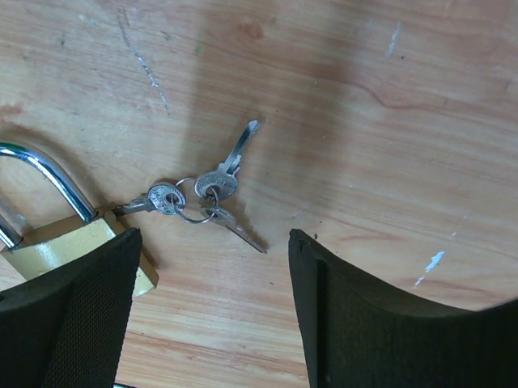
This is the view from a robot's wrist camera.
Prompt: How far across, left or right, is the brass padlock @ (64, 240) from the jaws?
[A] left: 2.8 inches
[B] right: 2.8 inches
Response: A

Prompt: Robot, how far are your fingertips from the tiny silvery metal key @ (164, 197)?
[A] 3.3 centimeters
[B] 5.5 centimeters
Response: A

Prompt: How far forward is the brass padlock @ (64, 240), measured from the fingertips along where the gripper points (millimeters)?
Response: 7 millimeters

